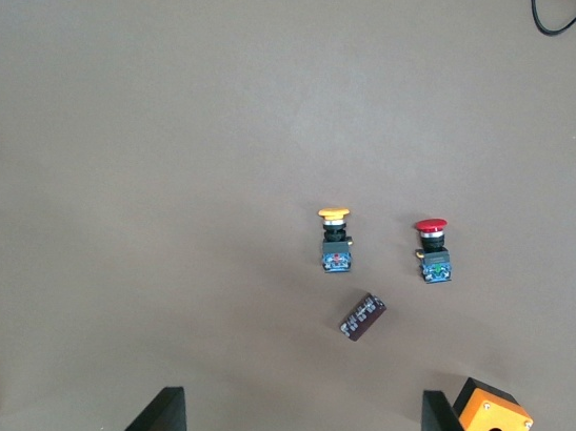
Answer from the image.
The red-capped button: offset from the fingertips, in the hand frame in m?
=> 0.135 metres right; 0.054 metres up; 0.352 metres forward.
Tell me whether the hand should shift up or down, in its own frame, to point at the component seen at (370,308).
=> Down.
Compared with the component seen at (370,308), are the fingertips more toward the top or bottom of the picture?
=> Bottom.
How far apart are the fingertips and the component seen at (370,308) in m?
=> 0.369 metres.
